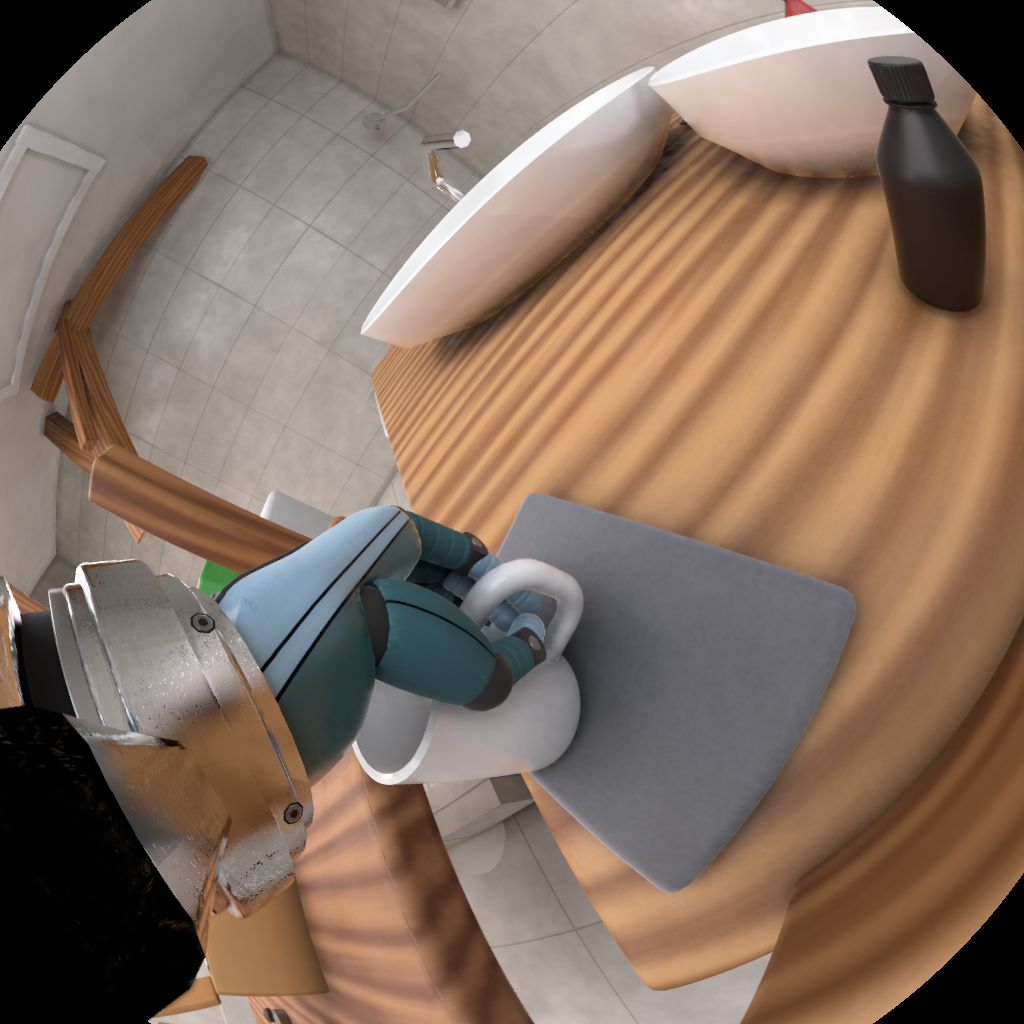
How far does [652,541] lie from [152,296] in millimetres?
2942

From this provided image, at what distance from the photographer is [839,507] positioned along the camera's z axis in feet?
0.385

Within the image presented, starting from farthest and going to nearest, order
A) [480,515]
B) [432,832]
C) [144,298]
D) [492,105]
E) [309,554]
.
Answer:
[144,298]
[492,105]
[480,515]
[432,832]
[309,554]

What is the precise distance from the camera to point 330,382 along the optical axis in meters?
2.190

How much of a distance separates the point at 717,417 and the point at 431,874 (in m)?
0.309

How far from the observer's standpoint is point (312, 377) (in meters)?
2.120

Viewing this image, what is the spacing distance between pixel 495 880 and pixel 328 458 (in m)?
2.596

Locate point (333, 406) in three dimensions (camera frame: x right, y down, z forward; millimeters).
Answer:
(-1200, -710, 2280)

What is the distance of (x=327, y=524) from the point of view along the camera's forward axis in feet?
4.844

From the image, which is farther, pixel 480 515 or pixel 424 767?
pixel 480 515

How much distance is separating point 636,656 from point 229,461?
286.4 cm

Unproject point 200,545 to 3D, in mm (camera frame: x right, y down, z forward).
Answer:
(-330, 36, 304)

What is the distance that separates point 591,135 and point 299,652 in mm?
487

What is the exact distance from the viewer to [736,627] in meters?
0.120

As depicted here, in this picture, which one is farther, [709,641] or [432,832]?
[432,832]

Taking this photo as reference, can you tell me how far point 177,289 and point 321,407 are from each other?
1.362 meters

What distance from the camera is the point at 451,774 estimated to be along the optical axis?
0.107 meters

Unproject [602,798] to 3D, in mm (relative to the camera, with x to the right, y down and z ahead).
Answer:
(38, 121, 124)

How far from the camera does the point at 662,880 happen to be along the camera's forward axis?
0.286ft

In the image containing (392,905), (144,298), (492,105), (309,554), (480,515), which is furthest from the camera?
(144,298)

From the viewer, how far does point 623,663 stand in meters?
0.148

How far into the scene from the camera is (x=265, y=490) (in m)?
2.343

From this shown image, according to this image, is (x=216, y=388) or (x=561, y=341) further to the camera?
(x=216, y=388)
